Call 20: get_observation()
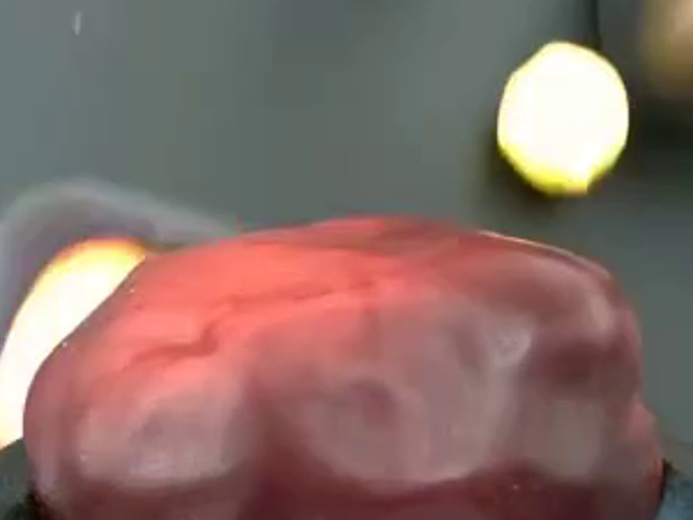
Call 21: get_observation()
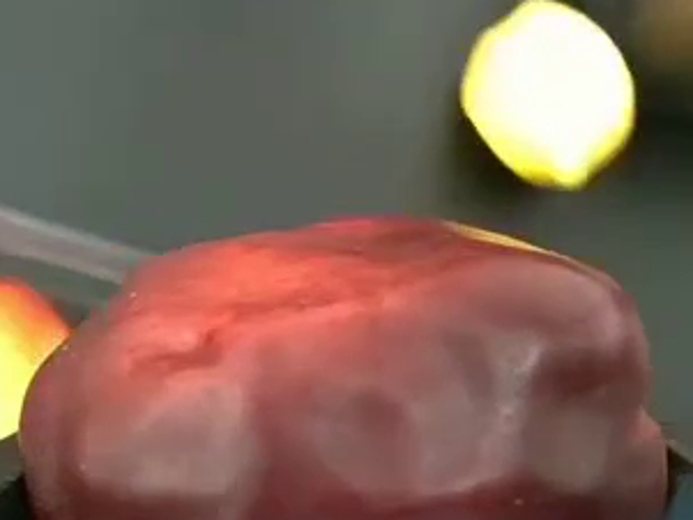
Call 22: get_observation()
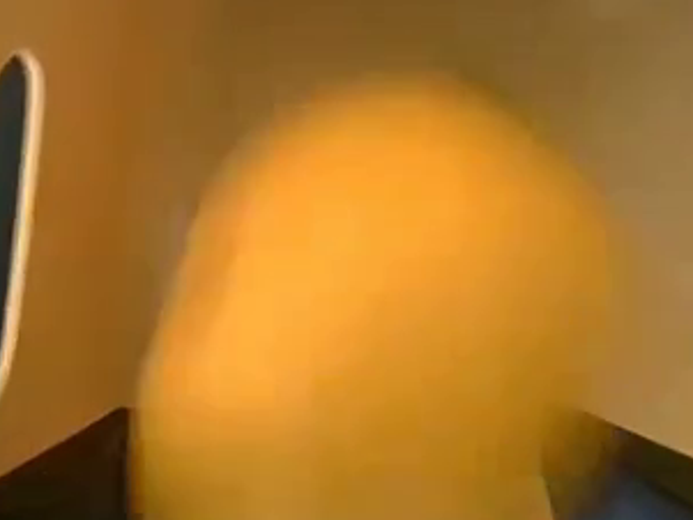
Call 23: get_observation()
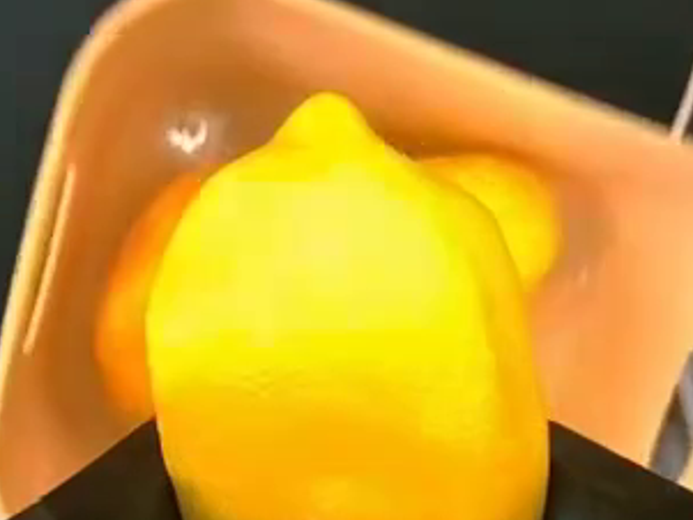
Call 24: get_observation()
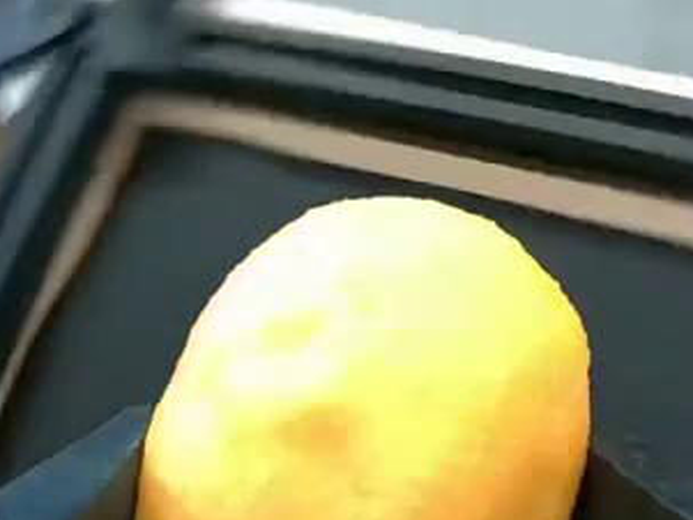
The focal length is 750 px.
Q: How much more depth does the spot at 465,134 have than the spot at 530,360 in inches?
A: Approximately 5.4 in
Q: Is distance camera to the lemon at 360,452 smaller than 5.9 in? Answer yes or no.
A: Yes
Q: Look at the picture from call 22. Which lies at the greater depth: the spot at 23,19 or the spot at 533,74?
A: The spot at 533,74
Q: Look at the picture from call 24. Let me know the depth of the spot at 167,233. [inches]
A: Approximately 8.5 in
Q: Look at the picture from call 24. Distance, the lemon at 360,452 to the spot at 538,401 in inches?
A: Approximately 0.8 in
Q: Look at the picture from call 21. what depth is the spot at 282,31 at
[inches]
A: Approximately 11.3 in
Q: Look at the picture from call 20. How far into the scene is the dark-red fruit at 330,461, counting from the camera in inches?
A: Approximately 2.6 in
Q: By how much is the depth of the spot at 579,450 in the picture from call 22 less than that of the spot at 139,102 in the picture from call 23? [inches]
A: 3.6 in
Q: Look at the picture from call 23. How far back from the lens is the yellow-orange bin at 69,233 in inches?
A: Approximately 7.0 in
